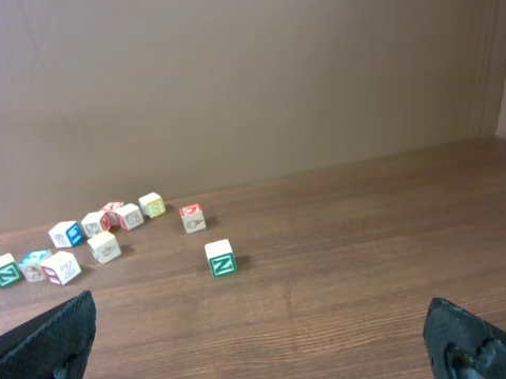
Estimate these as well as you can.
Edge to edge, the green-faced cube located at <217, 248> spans 3 cm.
